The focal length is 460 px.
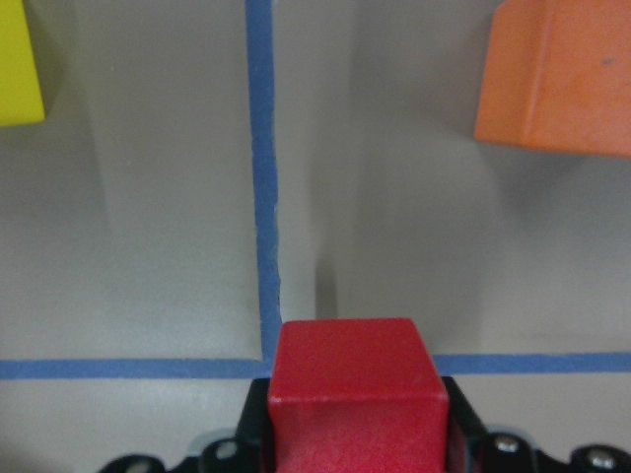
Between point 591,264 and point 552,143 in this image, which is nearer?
point 552,143

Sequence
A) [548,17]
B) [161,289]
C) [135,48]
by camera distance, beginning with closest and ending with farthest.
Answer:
[548,17], [135,48], [161,289]

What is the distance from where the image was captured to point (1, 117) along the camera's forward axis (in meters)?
0.15

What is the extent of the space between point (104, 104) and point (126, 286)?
7.5cm

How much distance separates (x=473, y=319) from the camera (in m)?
0.20

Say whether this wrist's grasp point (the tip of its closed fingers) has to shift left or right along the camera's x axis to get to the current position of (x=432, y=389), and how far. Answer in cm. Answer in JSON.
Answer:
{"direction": "right", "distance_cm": 2.1}

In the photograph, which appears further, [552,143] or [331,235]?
[331,235]

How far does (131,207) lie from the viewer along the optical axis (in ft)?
0.62

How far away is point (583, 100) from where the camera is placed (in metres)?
0.13

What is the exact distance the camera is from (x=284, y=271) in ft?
0.64

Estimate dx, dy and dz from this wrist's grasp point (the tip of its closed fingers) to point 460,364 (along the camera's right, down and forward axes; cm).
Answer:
(5.1, -0.1, 4.2)

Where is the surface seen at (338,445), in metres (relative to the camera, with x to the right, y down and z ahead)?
(0.006, 0.060, 0.132)

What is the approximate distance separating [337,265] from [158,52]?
10.9 cm

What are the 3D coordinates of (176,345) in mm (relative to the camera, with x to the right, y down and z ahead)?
(-63, 48, 204)

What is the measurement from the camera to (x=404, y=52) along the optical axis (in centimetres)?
17.2

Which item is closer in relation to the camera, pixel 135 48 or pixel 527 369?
pixel 135 48

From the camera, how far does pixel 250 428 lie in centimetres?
12.2

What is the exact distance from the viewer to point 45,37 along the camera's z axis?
6.79 inches

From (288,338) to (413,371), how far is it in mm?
47

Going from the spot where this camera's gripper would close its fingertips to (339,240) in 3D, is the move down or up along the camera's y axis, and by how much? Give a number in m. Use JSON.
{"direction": "up", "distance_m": 0.056}

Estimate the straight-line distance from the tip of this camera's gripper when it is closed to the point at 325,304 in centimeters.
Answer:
4.8

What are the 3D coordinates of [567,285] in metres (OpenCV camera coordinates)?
(0.105, 0.020, 0.192)

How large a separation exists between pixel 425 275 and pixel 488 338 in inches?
1.59

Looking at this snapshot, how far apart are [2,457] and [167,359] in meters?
0.10

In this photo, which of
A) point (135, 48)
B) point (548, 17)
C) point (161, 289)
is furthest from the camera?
point (161, 289)

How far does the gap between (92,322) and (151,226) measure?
5.4 centimetres

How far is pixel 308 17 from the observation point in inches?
6.69
